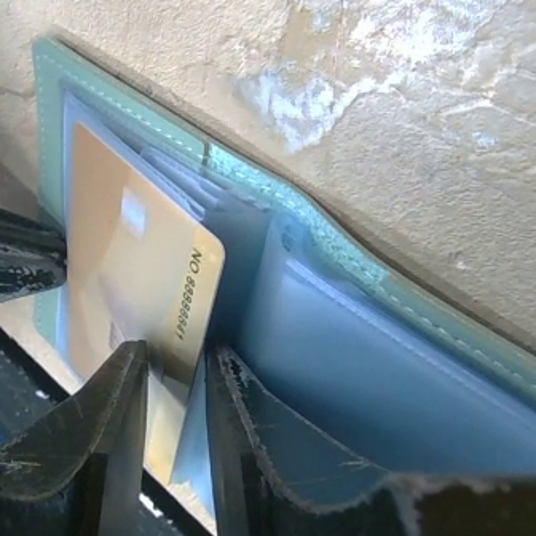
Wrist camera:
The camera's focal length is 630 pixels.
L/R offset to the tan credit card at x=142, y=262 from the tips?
0.007m left
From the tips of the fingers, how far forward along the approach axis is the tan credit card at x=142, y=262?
Approx. 0.013m
